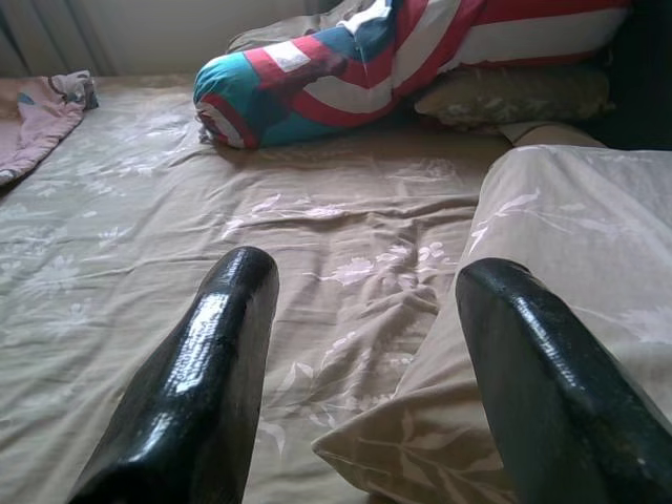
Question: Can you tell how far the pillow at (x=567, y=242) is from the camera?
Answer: 477 millimetres, roughly.

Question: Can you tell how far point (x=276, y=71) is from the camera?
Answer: 813 millimetres, roughly.

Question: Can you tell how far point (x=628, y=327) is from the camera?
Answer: 364 millimetres, roughly.

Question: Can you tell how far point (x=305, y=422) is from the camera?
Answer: 417 millimetres, roughly.

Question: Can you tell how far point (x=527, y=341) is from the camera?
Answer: 70 millimetres, roughly.

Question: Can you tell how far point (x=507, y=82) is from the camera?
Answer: 842 millimetres, roughly.

